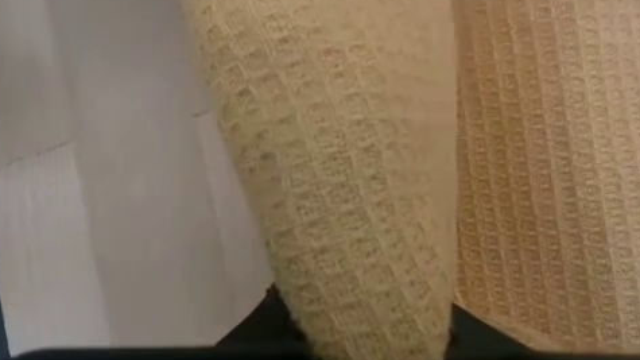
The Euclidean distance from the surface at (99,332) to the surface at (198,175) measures 6.3 cm.
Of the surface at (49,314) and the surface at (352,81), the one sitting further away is the surface at (49,314).
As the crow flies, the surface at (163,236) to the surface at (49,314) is 5.4 cm.
